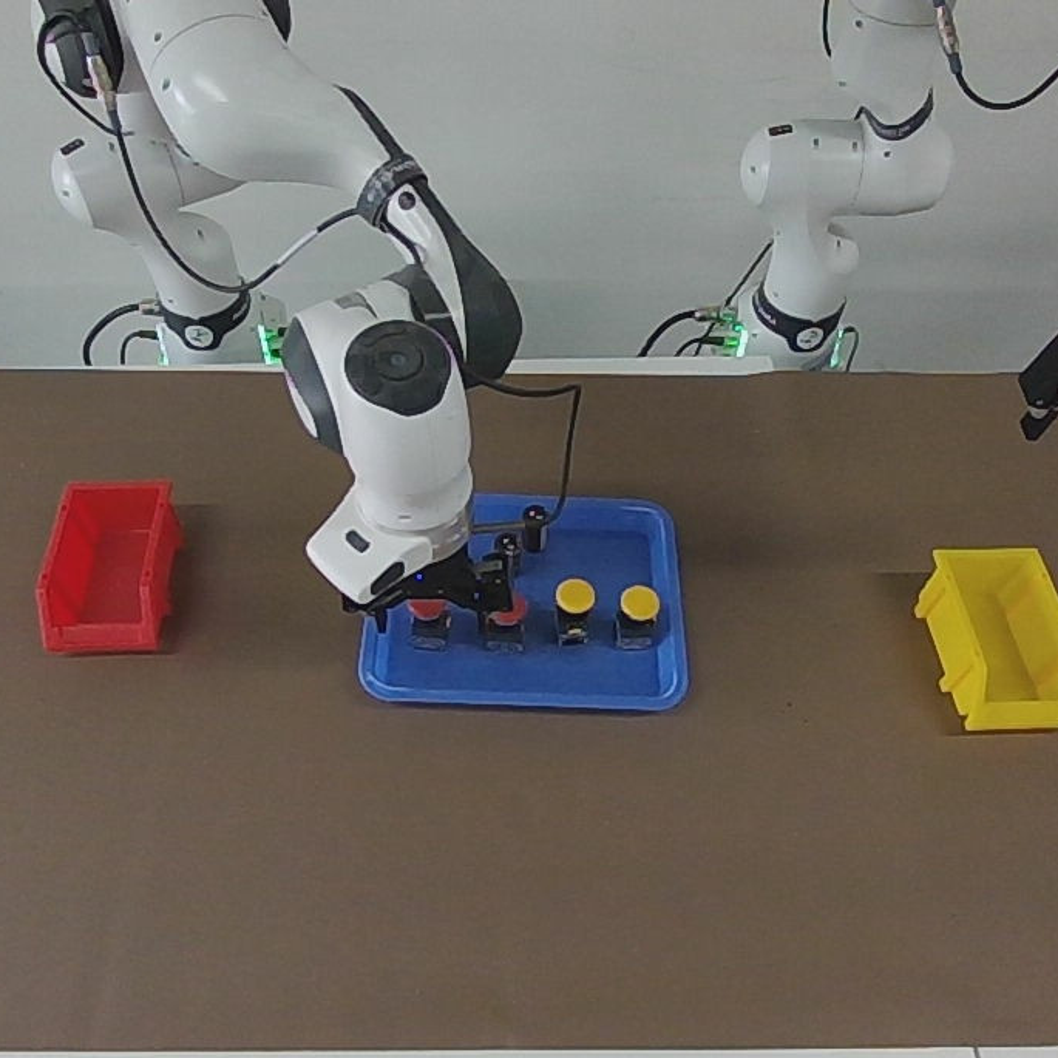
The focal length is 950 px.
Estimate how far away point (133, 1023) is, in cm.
78.8
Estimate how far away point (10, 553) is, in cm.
105.7
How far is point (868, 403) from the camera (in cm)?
121.5
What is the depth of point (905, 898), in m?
0.858
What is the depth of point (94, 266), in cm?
183.7
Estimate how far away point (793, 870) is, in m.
0.876
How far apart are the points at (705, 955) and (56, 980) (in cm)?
55.7
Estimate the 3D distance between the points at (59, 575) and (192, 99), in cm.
50.5
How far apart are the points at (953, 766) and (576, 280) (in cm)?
127.3
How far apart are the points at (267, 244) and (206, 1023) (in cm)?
143.3
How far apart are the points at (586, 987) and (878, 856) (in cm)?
30.0
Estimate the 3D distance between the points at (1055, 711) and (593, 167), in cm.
120.7
